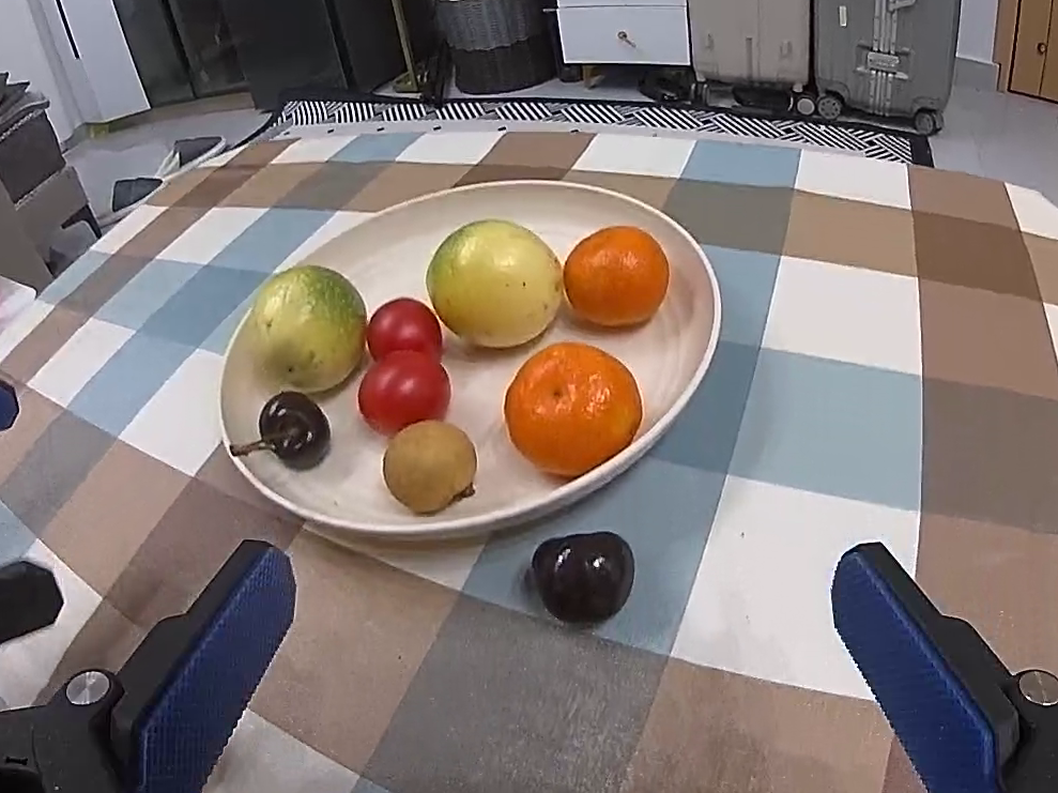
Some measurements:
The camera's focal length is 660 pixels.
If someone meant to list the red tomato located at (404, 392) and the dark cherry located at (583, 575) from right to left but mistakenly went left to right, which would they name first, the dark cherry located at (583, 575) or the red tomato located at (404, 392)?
the red tomato
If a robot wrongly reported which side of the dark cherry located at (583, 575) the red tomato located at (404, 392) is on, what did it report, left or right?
right
